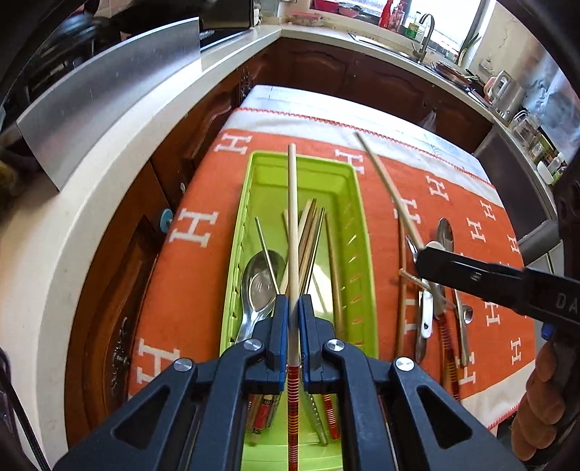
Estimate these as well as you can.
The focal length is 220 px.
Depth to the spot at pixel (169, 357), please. 16 centimeters.
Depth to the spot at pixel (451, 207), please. 31 centimeters.
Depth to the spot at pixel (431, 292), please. 22 centimeters.
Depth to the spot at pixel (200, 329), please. 18 centimeters.
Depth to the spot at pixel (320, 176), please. 25 centimeters.
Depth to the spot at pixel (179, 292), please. 19 centimeters.
